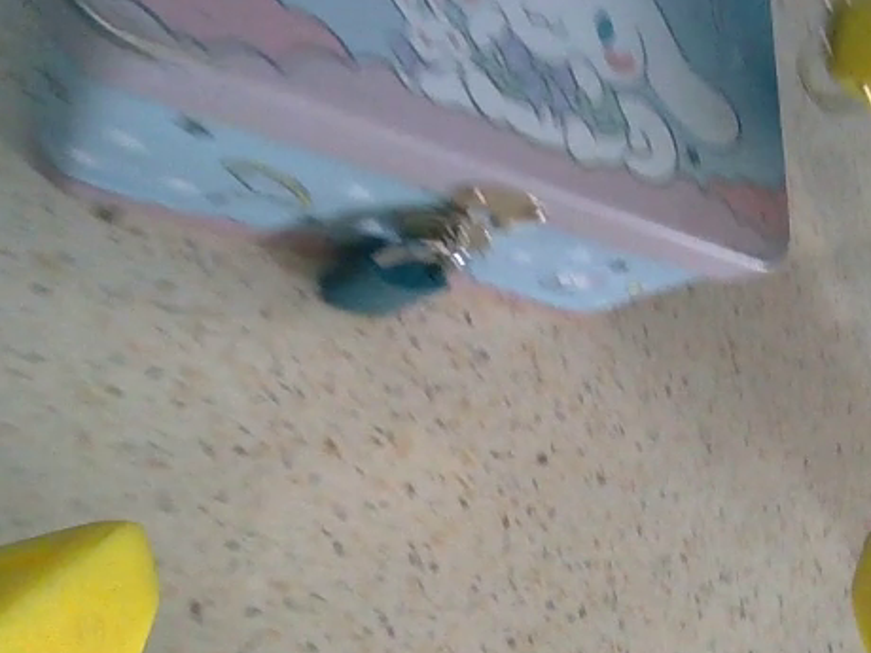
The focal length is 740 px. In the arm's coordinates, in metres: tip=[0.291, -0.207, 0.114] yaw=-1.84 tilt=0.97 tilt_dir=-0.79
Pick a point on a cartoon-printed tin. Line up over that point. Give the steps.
Cartoon-printed tin: at (317, 38)
Going straight down, the gripper lands at: (252, 554)
Offset right in the picture ≈ -0.022 m (as if seen from straight overhead; perspective puts the point's pixel right of the landing spot)
Offset up in the picture ≈ 0.085 m
Picture right, in the arm's axes = (cos(yaw), sin(yaw)) = (cos(-1.84), sin(-1.84)) = (-0.266, -0.964)
Picture up, in the arm's axes = (-sin(yaw), cos(yaw)) = (0.964, -0.266)
Move = offset right × picture right + offset up × picture up = -0.022 × (-0.266, -0.964) + 0.085 × (0.964, -0.266) = (0.088, -0.001) m
Target = tip + move = (0.291, -0.207) + (0.088, -0.001) = (0.379, -0.208) m
Distance to move = √(0.088² + (-0.001)²) = 0.088 m
Lined up before moving (within 0.02 m)? 0.088 ≥ 0.02, so no
